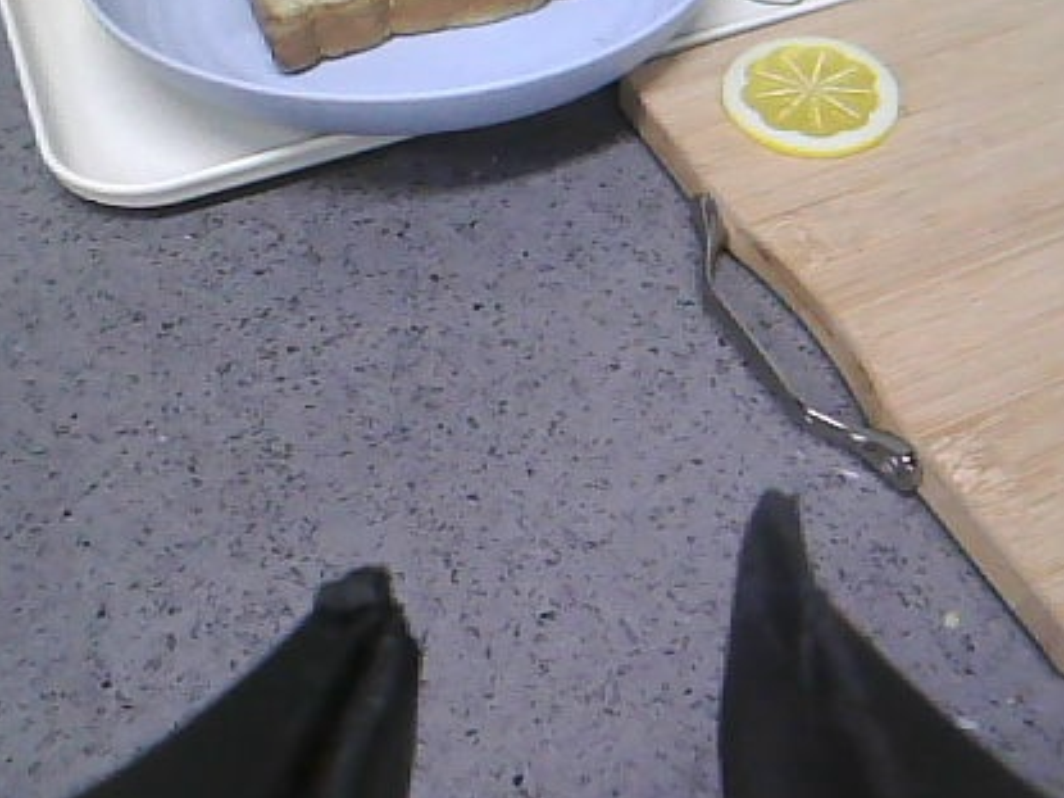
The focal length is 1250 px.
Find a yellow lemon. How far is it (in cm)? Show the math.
Position in the image: (806, 93)
Endpoints: (724, 96), (898, 96)
Size in pixels = 898 − 724 = 174 px
True size ≈ 5.6 cm
Depth = focal length × true size / size in pixels = 1250 × 5.6 / 174 = 40.2 cm
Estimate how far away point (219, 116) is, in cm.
42.3
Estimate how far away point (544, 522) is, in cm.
32.7
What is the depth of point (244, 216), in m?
0.398
